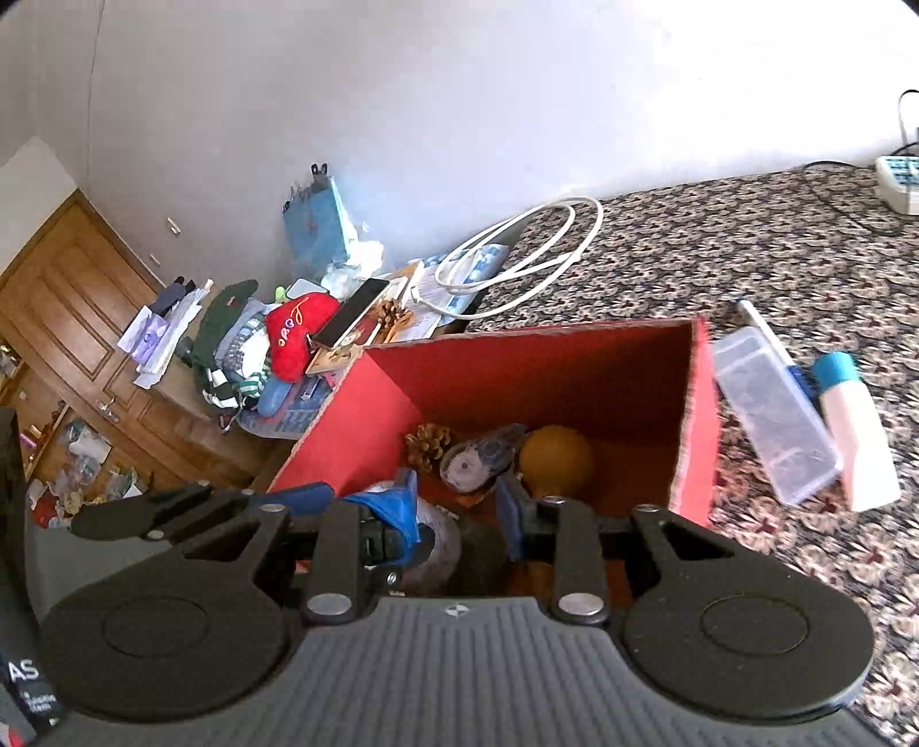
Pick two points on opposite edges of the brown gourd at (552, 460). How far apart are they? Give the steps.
Actual size: about 5.6 cm
Opposite edges: (518, 461), (595, 460)
Size in the image = sqrt((595 - 518)^2 + (461 - 460)^2) = 77 px
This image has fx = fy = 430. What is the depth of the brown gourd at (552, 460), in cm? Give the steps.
Depth = focal length * actual size / size in the image = 430 * 5.6 / 77 = 31.3 cm
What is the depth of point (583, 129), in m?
0.53
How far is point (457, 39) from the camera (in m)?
0.49
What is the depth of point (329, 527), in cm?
7.9
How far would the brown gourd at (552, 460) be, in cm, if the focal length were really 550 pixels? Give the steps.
Depth = focal length * actual size / size in the image = 550 * 5.6 / 77 = 40.0 cm
